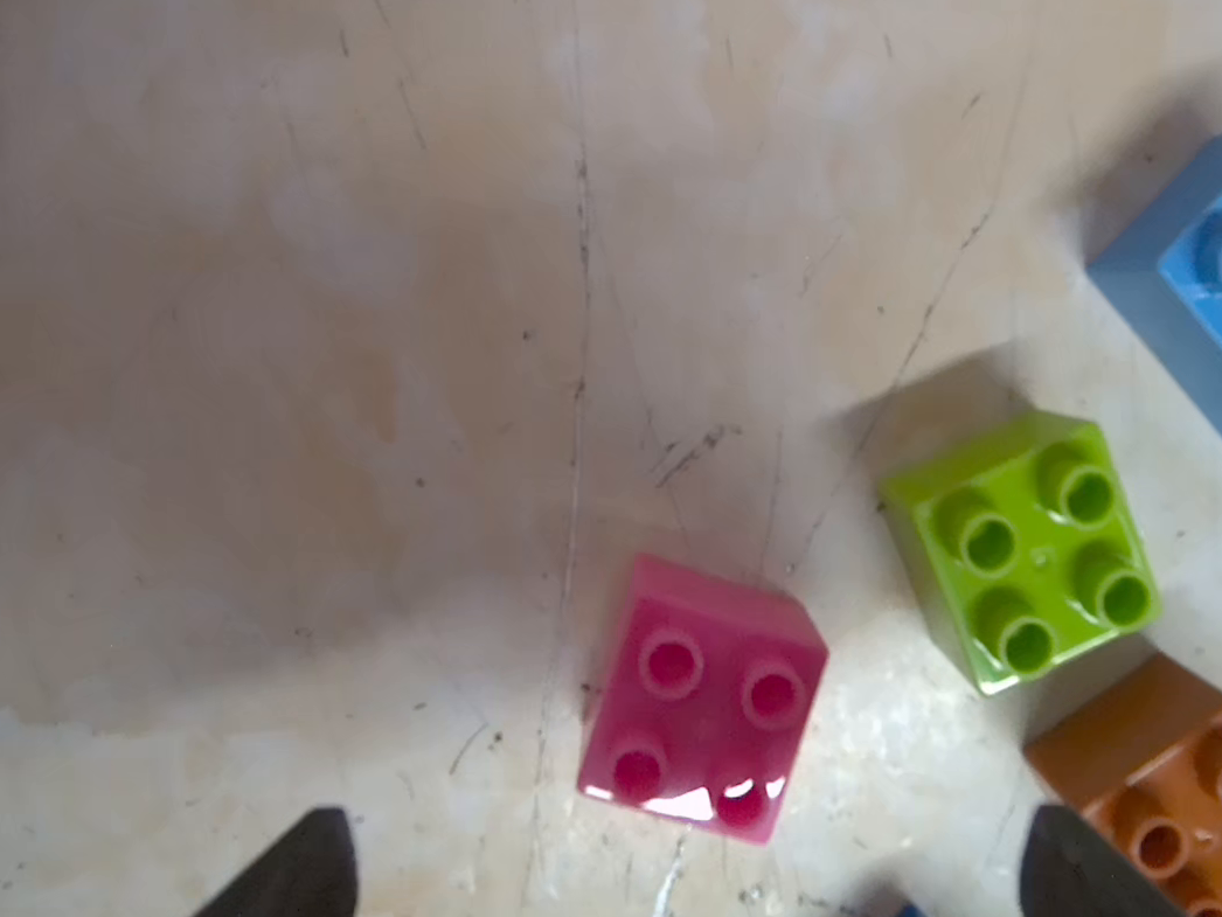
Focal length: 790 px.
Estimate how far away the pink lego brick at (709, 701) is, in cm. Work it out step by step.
Real span ≈ 2.9 cm
Edges: (610, 673), (802, 728)
Span in pixels = √((802 − 610)² + (728 − 673)²) = 200 px
Distance from the camera = focal length × real span ÷ span in pixels = 790 × 2.9 ÷ 200 = 11.5 cm
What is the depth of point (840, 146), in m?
0.132
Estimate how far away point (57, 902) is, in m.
0.135
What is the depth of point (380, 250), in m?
0.128
